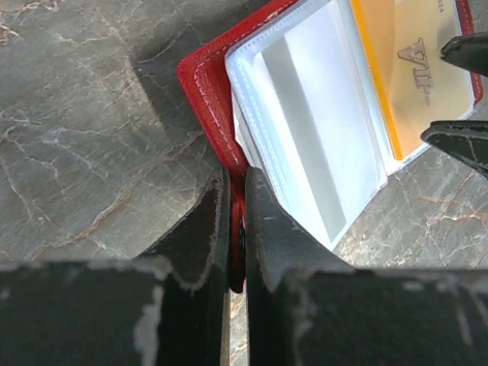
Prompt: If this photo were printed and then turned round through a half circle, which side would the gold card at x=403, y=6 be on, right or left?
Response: left

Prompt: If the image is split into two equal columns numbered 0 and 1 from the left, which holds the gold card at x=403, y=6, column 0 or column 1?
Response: column 1

